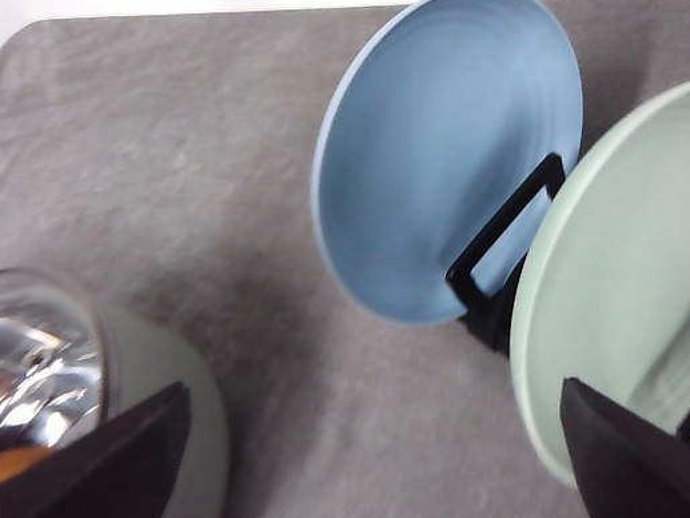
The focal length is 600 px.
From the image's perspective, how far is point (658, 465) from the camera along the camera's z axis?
8.8 centimetres

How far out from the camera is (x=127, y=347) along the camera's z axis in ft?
1.227

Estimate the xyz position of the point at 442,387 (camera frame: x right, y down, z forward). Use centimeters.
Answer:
(6.7, 8.8, 41.0)

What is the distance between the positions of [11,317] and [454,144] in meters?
0.309

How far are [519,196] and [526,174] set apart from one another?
38mm

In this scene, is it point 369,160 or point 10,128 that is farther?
point 10,128

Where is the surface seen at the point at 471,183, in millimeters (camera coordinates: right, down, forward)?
(83, -49, 390)

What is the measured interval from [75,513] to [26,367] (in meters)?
0.413

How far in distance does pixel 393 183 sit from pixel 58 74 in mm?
612

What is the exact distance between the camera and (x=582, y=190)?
0.757 ft

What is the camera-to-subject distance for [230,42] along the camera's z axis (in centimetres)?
68.3

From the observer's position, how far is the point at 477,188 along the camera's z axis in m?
0.391

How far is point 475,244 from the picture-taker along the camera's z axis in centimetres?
36.0

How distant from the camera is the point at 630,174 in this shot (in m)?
0.262

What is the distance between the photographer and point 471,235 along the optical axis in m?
0.397

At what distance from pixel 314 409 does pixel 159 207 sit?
0.278m

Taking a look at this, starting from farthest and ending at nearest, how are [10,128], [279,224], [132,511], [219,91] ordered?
[10,128] > [219,91] > [279,224] > [132,511]

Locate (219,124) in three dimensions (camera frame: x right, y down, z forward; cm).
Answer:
(-12.8, -13.8, 62.6)

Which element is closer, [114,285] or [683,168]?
[683,168]

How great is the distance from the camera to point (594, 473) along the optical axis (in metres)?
0.107

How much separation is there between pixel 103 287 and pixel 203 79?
251mm

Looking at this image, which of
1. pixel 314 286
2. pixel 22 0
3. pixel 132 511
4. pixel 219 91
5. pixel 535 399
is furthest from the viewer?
pixel 22 0

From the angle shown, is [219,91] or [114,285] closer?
[114,285]
